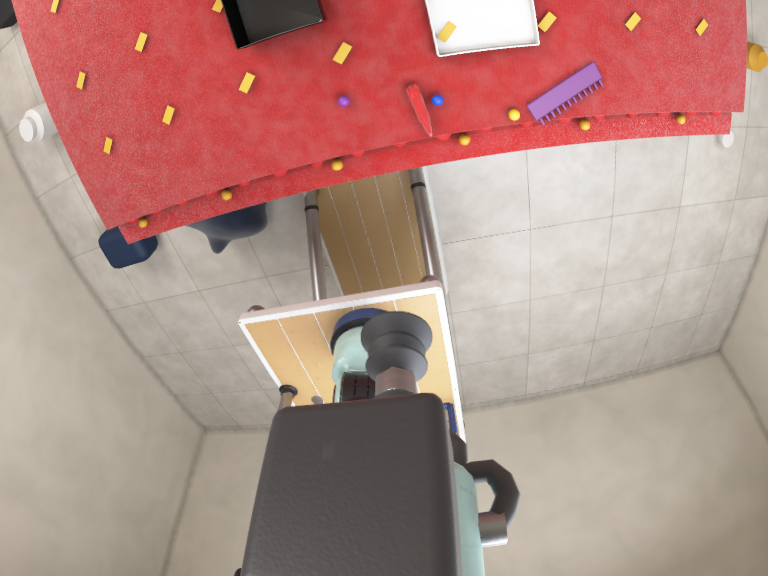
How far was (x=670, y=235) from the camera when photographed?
176.0 centimetres

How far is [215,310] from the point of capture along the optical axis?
2151 millimetres

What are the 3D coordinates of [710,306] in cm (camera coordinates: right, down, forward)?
(227.7, 12.9, 207.3)

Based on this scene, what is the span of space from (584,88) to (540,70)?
0.372ft

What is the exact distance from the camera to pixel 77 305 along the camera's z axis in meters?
1.942

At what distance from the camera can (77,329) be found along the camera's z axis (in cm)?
191.3

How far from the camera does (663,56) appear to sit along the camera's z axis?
2.135 feet

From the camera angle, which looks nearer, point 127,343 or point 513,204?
point 513,204

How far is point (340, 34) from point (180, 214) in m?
0.675

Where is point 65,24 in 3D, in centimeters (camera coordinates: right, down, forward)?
(-80.4, -66.6, 59.5)

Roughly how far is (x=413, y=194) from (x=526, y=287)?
946 millimetres

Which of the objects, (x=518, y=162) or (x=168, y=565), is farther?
(x=168, y=565)

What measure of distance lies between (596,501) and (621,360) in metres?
1.003

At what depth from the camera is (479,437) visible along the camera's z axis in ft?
8.144

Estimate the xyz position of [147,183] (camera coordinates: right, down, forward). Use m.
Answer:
(-0.632, -0.279, 0.893)

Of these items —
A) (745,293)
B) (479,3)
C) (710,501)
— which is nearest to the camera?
(479,3)

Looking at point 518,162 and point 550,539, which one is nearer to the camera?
point 518,162

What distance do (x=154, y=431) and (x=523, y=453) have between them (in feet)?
8.544

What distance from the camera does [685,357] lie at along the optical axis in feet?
7.854

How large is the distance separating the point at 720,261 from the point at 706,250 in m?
0.201

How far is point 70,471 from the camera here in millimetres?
1587

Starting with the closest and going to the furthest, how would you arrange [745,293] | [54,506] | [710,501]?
[54,506] → [710,501] → [745,293]

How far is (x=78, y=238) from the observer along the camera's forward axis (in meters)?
1.836
